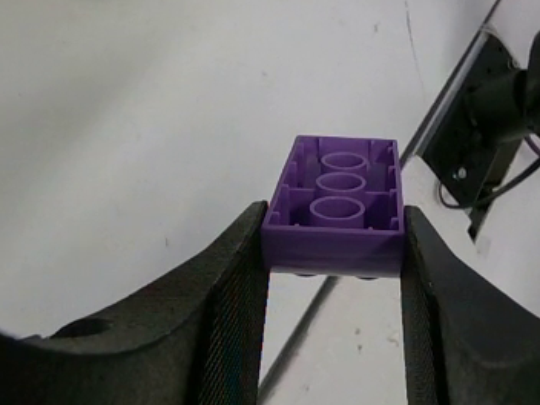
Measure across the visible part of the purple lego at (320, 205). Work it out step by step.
Physical span ≈ 3.1 cm
Endpoints: (270, 203), (402, 209)
Apparent span = √((402 - 270)² + (209 - 203)²) = 132 px
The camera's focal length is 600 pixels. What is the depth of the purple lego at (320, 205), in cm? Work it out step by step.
Depth = focal length · physical span / apparent span = 600 · 3.1 / 132 = 14.1 cm
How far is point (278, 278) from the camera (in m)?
0.42
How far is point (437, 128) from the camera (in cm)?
55.5
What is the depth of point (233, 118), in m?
0.43
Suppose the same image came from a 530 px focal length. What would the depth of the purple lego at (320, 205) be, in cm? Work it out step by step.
Depth = focal length · physical span / apparent span = 530 · 3.1 / 132 = 12.4 cm
